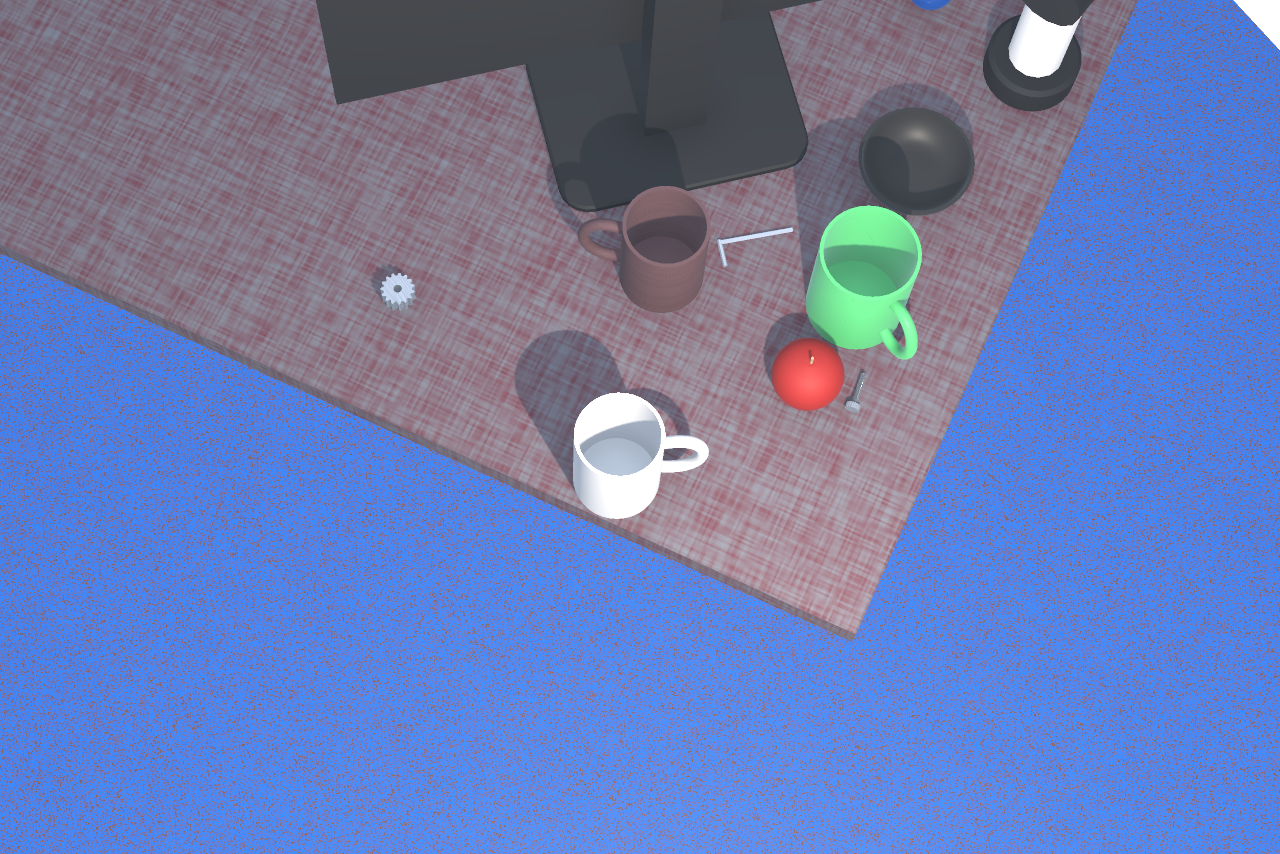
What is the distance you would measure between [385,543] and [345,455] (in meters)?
0.117

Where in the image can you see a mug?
[622, 450]

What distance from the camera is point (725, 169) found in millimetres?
1982

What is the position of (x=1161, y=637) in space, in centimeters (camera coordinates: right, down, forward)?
(59.7, 24.1, 265.7)

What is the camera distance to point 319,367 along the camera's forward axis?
75.69 inches

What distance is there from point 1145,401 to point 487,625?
821mm

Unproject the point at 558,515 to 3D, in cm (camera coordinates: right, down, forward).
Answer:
(-9.4, 10.2, 268.0)

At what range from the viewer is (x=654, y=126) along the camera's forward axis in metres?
1.975

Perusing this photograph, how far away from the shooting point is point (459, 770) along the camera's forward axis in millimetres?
2580

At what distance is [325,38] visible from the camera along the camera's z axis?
174.6cm

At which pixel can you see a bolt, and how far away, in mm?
(853, 403), 1916 mm

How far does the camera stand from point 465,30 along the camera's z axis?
5.872 ft

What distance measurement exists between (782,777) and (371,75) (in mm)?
1084

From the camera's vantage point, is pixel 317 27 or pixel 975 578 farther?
pixel 975 578

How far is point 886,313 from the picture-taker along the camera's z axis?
1876 mm

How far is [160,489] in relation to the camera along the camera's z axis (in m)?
2.673

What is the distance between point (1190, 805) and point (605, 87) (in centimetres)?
113.1

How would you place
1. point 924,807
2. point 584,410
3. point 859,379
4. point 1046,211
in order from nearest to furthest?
point 584,410 < point 859,379 < point 924,807 < point 1046,211

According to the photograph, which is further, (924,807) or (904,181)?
(924,807)
